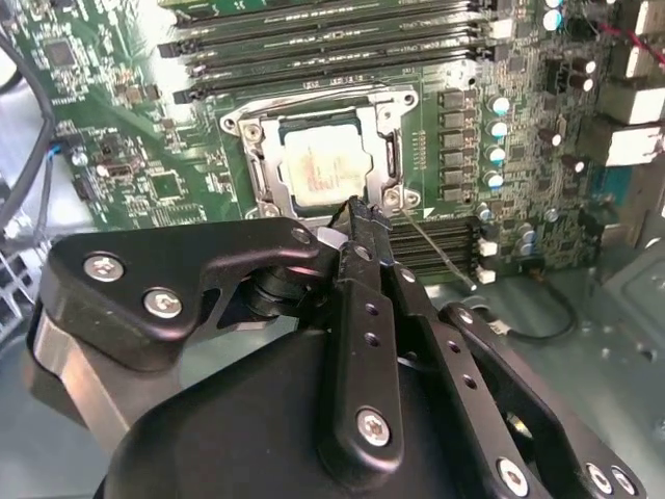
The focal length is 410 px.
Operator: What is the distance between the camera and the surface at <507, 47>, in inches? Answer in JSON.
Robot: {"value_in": 7}
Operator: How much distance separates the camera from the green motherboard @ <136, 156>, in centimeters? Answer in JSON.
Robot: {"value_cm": 23}
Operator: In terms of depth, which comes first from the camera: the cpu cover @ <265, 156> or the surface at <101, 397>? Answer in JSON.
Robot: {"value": "surface at <101, 397>"}
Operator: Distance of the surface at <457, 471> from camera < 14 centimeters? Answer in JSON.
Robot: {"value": true}
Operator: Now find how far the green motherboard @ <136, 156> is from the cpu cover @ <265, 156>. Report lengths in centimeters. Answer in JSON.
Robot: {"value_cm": 7}
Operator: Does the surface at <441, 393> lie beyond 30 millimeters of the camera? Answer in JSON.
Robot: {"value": true}
